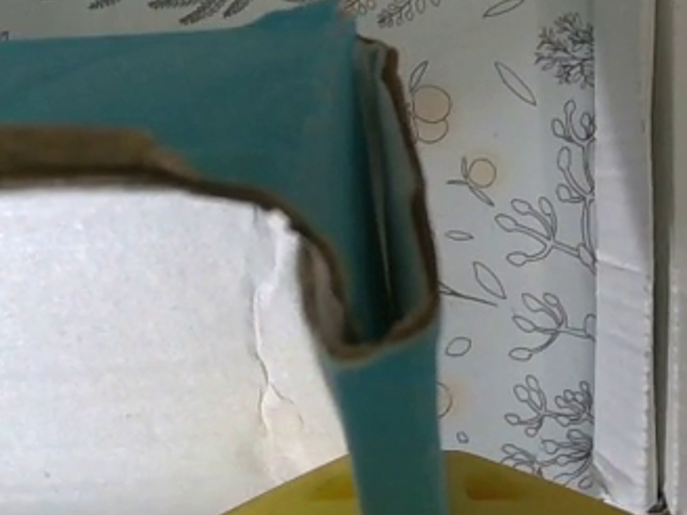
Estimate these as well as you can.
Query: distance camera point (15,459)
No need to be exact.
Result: Approx. 15 centimeters
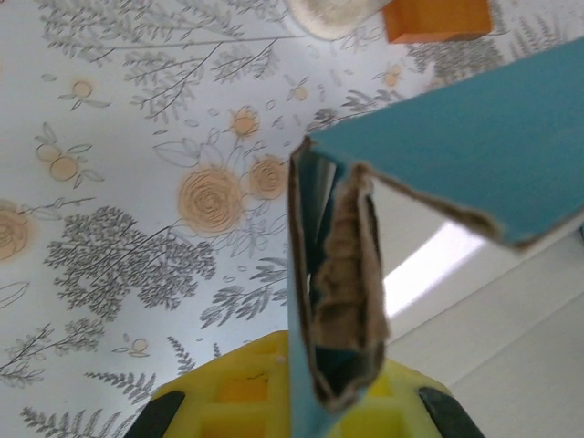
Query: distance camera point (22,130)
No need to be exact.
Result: Approx. 17 centimeters
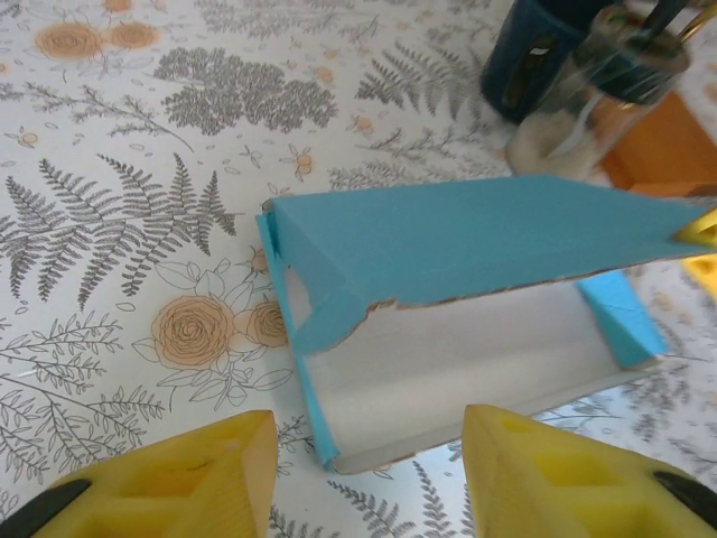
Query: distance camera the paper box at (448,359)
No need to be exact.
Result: Approx. 25 centimeters
